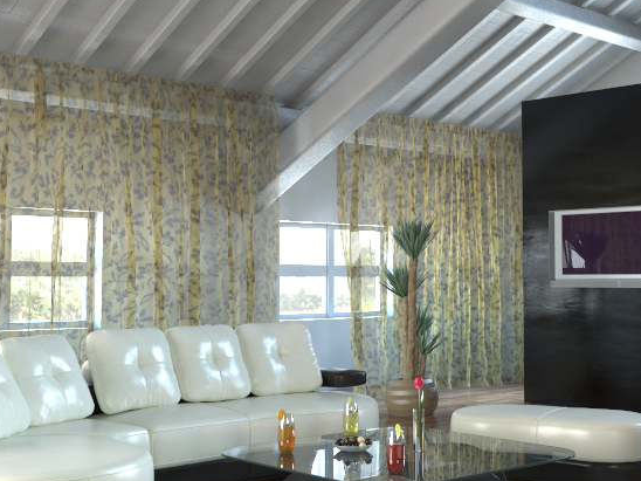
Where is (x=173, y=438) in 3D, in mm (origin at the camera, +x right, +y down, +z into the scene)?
(-691, 937, 5027)

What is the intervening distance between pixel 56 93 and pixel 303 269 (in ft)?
13.6

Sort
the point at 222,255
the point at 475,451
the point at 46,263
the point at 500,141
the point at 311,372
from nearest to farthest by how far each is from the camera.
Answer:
the point at 475,451 → the point at 311,372 → the point at 46,263 → the point at 222,255 → the point at 500,141

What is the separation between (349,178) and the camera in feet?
50.3

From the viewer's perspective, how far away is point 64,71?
1214cm

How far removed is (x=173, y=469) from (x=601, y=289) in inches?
174

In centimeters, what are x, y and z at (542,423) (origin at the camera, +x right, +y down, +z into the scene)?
(112, 92, 521)

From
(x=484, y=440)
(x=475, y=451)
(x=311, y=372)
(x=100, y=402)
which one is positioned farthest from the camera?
(x=311, y=372)

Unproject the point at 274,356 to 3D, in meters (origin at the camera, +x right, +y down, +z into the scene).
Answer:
(-0.26, 0.67, 6.10)

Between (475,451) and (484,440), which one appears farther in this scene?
(484,440)

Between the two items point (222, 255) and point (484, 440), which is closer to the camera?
point (484, 440)

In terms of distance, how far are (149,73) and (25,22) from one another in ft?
3.82

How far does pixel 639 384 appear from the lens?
7.97 metres

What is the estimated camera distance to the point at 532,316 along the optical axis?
8.77m

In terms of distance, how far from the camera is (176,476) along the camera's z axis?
16.5 ft

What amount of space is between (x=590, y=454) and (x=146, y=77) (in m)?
9.01

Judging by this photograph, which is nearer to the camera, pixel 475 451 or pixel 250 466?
pixel 475 451

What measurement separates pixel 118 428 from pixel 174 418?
355 millimetres

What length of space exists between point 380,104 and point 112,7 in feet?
7.45

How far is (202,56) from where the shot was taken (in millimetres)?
7893

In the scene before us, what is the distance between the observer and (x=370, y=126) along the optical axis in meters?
15.3

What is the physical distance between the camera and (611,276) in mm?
8132

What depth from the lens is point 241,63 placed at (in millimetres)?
8180
